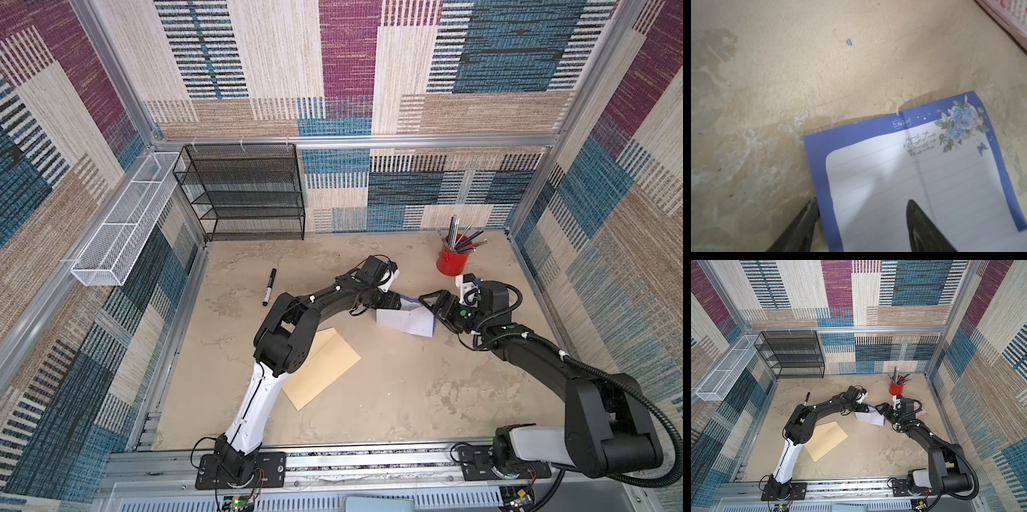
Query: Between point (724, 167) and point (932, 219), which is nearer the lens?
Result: point (724, 167)
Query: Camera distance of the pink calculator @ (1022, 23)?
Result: 18 cm
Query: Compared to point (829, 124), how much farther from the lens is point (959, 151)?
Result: 3 cm
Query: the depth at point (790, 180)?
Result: 9 cm
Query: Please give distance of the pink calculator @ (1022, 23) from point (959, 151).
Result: 20 cm
